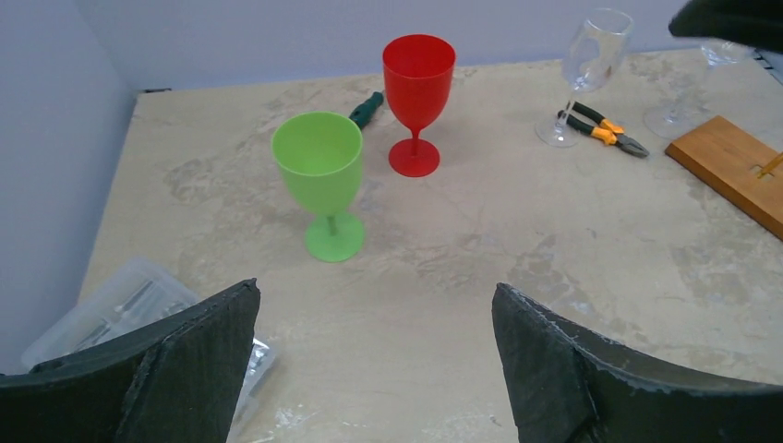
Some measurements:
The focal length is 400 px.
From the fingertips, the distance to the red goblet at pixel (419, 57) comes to 39.4 cm.
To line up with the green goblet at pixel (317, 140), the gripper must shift left.
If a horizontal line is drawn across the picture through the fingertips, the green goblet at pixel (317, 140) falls above it.
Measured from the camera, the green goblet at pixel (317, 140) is 40.5 cm away.
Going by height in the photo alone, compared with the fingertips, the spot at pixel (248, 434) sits lower.
